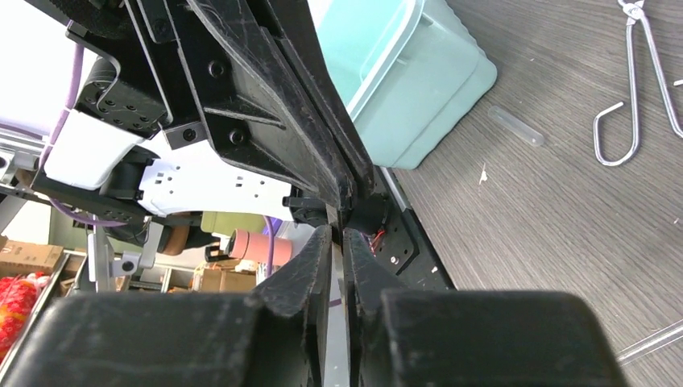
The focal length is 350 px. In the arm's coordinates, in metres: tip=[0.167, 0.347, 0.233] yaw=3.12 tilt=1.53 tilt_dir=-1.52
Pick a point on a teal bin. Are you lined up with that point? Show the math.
Teal bin: at (411, 68)
Where the gripper would land if lowered vertically: (610, 310)
Gap right in the image ≈ -0.034 m
Gap up in the image ≈ 0.225 m
Image right, in the arm's axes = (cos(yaw), sin(yaw)) = (cos(3.12), sin(3.12)) = (-1.000, 0.022)
Image up, in the arm's axes = (-sin(yaw), cos(yaw)) = (-0.022, -1.000)
Move = gap right × image right + gap up × image up = -0.034 × (-1.000, 0.022) + 0.225 × (-0.022, -1.000) = (0.029, -0.226) m
Goal = tip + move = (0.167, 0.347) + (0.029, -0.226) = (0.196, 0.121) m
Distance to move = √(0.029² + (-0.226)²) = 0.228 m
Lined up (within 0.02 m)? 0.228 ≥ 0.02, so no
